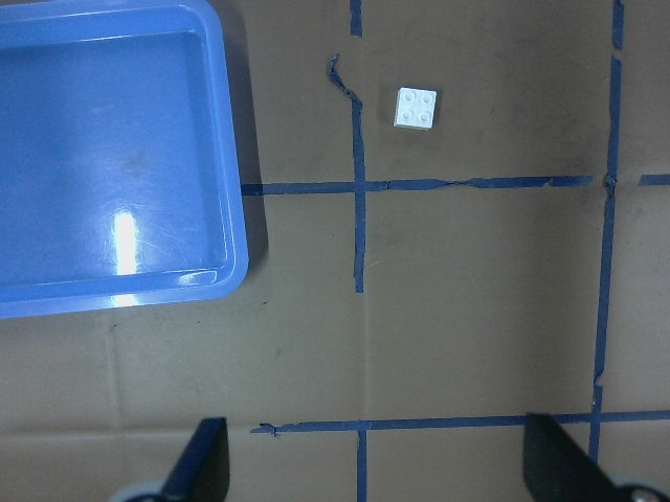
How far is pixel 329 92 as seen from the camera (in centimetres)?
44.5

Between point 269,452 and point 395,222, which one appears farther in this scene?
point 269,452

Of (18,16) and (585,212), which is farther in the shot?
(585,212)

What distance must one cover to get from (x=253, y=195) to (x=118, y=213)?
128 millimetres

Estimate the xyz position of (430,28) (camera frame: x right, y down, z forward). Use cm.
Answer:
(8.4, -20.1, 43.8)

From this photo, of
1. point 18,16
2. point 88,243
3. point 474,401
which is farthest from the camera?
point 474,401

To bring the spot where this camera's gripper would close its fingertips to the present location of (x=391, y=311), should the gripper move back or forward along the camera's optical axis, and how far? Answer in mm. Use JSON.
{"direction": "forward", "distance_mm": 317}

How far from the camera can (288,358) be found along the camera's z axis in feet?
1.58

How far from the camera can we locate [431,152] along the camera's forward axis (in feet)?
1.49

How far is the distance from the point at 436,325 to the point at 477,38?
27.1cm

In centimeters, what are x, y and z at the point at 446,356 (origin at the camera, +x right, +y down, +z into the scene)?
(10.9, 10.4, 48.4)

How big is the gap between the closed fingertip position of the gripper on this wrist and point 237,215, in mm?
301

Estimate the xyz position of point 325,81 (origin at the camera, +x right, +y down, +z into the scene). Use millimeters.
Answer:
(-11, -155, 444)

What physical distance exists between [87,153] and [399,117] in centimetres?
28.8

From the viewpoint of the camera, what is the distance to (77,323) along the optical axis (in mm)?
475

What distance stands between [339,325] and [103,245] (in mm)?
239

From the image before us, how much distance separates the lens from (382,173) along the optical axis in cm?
45.7

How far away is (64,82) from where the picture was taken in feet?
1.44

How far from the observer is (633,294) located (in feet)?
1.57

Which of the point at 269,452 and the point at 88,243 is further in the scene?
the point at 269,452

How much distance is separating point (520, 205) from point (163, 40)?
1.186ft

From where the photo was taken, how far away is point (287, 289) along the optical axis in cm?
47.2

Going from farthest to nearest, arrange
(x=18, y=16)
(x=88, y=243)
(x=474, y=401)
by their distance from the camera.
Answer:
1. (x=474, y=401)
2. (x=88, y=243)
3. (x=18, y=16)

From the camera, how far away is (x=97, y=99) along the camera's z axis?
0.44 metres

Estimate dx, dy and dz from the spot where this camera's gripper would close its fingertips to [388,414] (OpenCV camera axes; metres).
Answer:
(0.041, 0.108, 0.333)

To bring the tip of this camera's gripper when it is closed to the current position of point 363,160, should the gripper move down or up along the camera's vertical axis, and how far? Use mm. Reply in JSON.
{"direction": "up", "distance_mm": 142}

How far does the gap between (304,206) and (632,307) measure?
338mm
